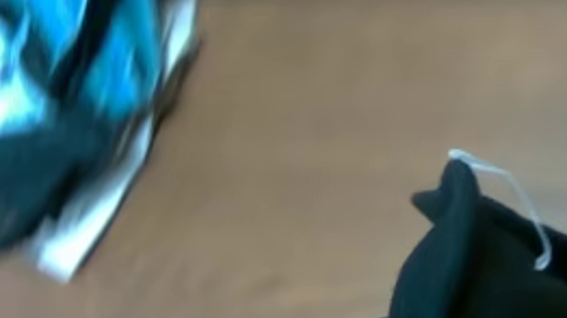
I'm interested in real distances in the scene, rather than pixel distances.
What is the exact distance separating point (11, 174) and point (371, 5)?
316 mm

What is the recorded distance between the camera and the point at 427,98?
1.746ft

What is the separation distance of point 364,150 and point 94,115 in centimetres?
22.4

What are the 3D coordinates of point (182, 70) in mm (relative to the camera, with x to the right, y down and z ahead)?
(-90, -84, 682)

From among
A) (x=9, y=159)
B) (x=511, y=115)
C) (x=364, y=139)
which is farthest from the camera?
(x=9, y=159)

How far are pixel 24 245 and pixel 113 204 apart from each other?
0.088m

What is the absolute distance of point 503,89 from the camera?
0.500 metres

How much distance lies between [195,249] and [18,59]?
21.5 cm

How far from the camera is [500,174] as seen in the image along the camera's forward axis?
0.475m

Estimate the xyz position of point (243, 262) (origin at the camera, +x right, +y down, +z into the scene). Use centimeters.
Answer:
(-2.7, 7.9, 56.6)

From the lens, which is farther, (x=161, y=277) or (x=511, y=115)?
(x=161, y=277)

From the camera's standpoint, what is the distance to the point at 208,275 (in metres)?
0.579

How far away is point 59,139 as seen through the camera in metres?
0.590

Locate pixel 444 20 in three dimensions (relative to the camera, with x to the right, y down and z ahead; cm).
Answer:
(13.1, -11.2, 55.0)

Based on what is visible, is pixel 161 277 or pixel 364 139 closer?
pixel 364 139

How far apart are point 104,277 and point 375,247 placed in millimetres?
249

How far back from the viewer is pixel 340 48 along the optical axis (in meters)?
0.593

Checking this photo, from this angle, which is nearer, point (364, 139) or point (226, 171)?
point (364, 139)

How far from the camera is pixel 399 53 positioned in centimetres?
56.1

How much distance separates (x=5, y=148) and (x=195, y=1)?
224 mm

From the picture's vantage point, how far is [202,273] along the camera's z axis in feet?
1.913

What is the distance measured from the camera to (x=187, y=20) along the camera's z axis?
0.687 m

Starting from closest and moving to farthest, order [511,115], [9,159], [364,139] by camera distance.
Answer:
[511,115] → [364,139] → [9,159]
